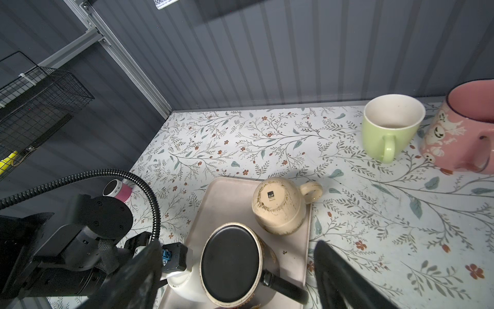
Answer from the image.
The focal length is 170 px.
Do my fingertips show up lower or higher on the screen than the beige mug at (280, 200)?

lower

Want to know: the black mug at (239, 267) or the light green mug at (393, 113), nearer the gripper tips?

the black mug

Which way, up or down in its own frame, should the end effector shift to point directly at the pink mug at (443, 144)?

down

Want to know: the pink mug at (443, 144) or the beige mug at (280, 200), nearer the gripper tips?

the beige mug

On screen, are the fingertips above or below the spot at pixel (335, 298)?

above

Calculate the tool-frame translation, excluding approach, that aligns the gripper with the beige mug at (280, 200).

6.8 cm right, then 11.3 cm down

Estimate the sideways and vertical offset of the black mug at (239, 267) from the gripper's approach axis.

0.1 cm left, then 15.4 cm down

